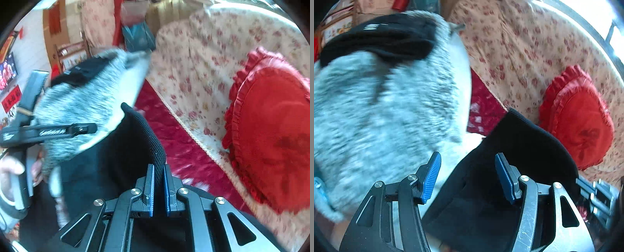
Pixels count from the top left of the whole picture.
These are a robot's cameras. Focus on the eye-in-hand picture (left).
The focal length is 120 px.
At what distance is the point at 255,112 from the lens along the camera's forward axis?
0.169m

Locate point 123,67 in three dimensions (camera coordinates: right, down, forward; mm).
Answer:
(-110, -245, 353)

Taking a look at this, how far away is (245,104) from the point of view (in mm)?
186

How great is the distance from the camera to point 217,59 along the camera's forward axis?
32.6cm

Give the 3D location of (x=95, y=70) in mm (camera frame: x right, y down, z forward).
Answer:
(-170, -190, 270)

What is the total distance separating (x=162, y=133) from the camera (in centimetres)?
31.1

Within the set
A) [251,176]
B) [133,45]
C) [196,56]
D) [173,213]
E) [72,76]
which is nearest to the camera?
[173,213]

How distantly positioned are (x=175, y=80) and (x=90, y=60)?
33.2 centimetres

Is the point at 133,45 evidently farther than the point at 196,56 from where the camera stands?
Yes

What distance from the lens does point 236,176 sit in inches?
9.24

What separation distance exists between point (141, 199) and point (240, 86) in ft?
0.977

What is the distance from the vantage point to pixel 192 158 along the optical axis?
0.249 metres

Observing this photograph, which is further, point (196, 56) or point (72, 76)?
point (196, 56)

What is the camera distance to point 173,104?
41.5 centimetres

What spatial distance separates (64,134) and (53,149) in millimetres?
165

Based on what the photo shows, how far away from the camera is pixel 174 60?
456 millimetres

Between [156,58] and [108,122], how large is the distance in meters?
0.493

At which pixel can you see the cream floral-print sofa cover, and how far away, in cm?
[203,68], 35.2 cm

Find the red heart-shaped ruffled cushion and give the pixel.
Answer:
(271, 139)
